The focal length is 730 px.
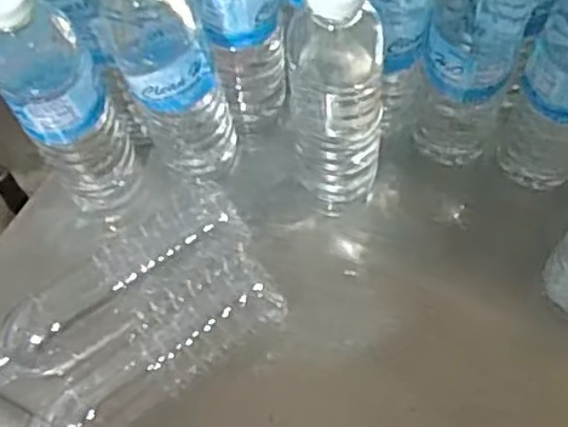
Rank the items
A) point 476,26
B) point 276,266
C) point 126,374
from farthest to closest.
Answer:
point 276,266
point 126,374
point 476,26

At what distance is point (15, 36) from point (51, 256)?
0.20 metres

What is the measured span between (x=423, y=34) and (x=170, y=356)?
0.28m

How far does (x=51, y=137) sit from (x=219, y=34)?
133 millimetres

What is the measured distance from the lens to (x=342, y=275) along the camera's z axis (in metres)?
0.56

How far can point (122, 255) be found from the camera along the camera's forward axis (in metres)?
0.54

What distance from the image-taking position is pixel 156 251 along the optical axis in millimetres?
538

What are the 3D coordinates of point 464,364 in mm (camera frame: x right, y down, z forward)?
(139, 116, 539)

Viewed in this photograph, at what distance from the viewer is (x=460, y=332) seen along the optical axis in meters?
0.55

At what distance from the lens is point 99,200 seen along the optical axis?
0.60 meters

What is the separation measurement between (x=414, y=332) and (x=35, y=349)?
0.28m

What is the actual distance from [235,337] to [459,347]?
0.17 meters

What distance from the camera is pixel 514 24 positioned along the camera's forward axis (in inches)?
18.54

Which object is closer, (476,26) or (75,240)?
(476,26)

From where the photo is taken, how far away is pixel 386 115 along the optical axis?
1.914ft

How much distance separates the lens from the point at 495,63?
0.48 metres

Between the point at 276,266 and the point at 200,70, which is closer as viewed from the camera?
the point at 200,70

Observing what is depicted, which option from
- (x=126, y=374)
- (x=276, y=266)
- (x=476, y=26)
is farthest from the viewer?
(x=276, y=266)

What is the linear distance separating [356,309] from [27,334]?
0.24m

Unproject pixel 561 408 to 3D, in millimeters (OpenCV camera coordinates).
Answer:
(204, 142, 506)

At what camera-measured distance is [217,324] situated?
527 mm

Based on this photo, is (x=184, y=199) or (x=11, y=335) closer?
(x=11, y=335)

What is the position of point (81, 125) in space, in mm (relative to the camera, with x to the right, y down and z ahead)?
(-131, -55, 500)
